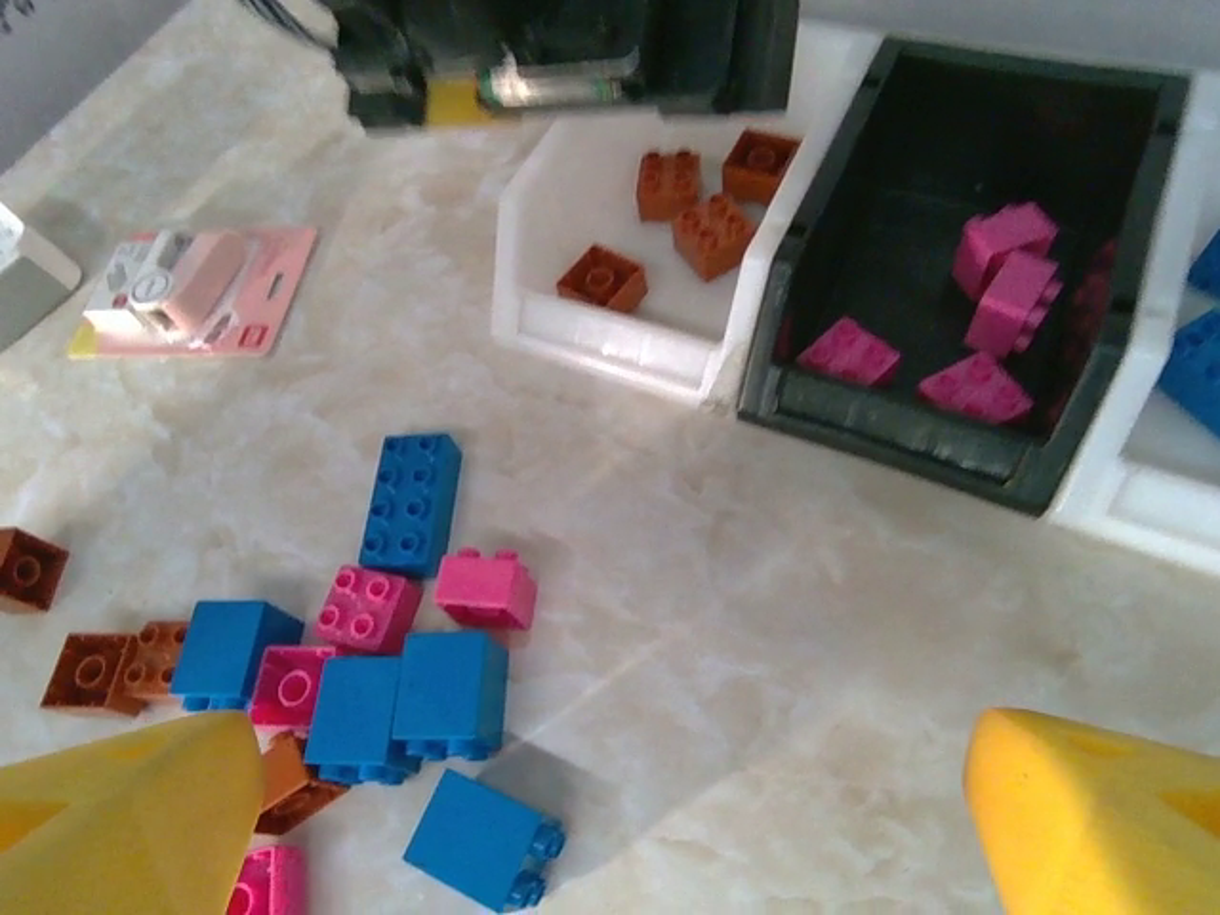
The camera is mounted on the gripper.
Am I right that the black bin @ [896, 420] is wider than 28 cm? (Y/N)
N
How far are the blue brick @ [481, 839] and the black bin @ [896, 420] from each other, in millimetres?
About 210 mm, straight-line.
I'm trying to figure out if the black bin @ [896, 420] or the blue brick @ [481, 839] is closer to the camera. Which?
Pretty sure it's the blue brick.
